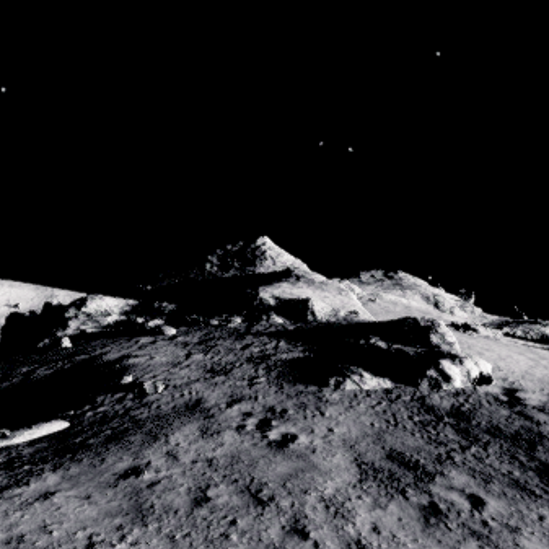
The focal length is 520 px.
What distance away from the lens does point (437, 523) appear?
335 inches

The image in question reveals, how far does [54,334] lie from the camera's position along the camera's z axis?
29.3 meters

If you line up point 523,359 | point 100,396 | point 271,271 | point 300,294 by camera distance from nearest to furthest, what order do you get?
1. point 100,396
2. point 523,359
3. point 300,294
4. point 271,271

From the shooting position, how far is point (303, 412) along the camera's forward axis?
1496 cm

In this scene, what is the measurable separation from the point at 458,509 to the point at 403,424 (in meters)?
5.53

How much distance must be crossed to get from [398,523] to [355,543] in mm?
1209

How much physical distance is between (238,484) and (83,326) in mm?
24090

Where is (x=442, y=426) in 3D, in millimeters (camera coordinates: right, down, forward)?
(4664, 4388, 14912)

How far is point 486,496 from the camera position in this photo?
32.9 ft

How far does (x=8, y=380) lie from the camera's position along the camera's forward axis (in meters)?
19.3

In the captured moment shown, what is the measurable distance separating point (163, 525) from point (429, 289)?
55427mm

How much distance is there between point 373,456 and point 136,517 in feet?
20.0

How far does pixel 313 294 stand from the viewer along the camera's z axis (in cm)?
3666

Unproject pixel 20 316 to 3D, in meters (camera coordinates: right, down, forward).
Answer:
(-17.55, 2.97, 34.00)

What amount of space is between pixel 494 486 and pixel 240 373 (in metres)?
10.6

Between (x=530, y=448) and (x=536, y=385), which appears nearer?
(x=530, y=448)

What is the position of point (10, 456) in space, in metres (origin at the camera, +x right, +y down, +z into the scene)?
(-5.79, 3.99, 10.27)

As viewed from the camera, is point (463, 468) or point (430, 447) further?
point (430, 447)

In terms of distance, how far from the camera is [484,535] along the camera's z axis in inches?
326

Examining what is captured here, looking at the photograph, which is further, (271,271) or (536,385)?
(271,271)

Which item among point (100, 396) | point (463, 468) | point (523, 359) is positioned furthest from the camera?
point (523, 359)

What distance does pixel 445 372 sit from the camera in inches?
764

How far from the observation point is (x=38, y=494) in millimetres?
8245
